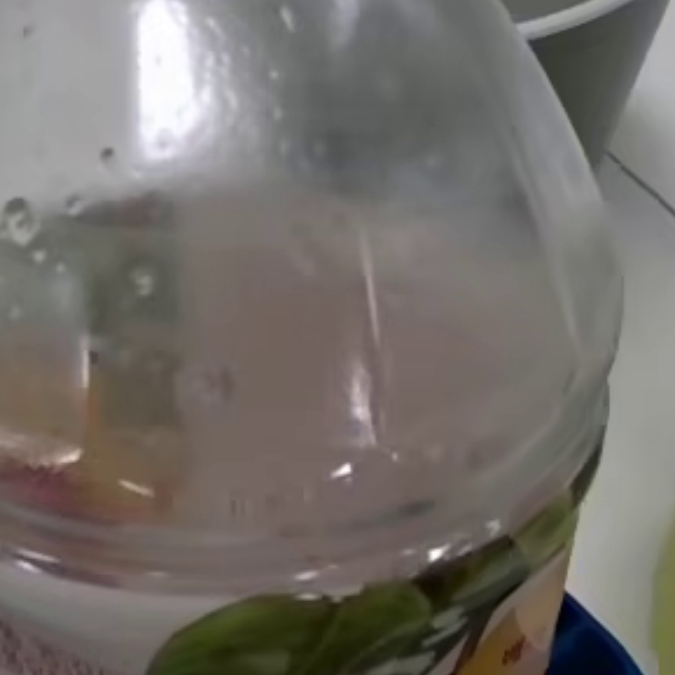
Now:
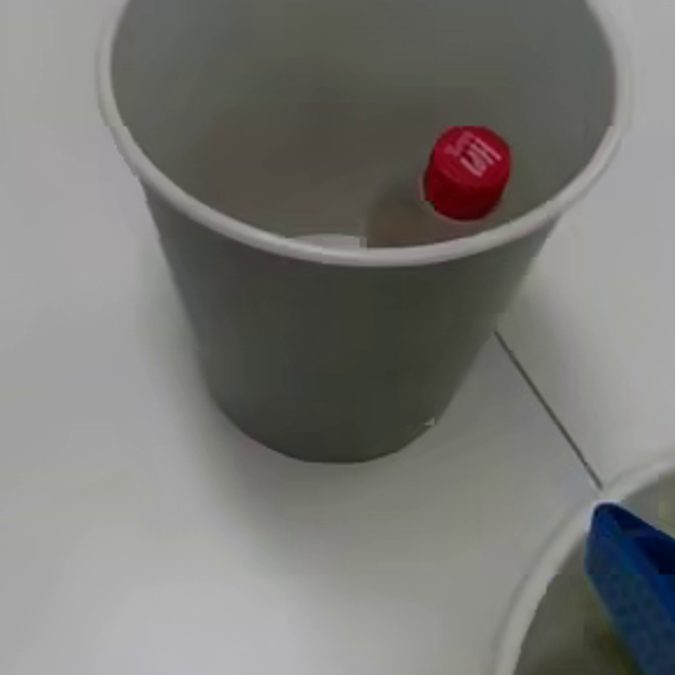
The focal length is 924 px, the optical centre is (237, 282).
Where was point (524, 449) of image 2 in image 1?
[660, 259]
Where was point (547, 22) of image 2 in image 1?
out of view
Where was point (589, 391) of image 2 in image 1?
out of view
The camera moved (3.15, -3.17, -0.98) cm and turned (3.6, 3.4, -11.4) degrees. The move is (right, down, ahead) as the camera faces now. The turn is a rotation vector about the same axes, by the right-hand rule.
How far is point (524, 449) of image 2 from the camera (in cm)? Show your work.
In image 1: (660, 259)
Lens distortion: small
Without the rotation = (660, 259) rotated by (-3.6, -3.4, 11.4) degrees = (588, 393)
Shift in x = 588 - 524 = 64 px
Pixels from centre = 588 - 237 = 351 px
Depth = (focal length * move right - pixels from centre * move ahead) / shift = (924 * 3.15 - 351 * (-0.98)) / 64 = (2910.6 - (-343.98)) / 64 = 3254.58 / 64 = 50.9 cm
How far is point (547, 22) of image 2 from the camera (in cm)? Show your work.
In image 1: out of view, so can't triangulate
Depth ≈ 40.9 cm
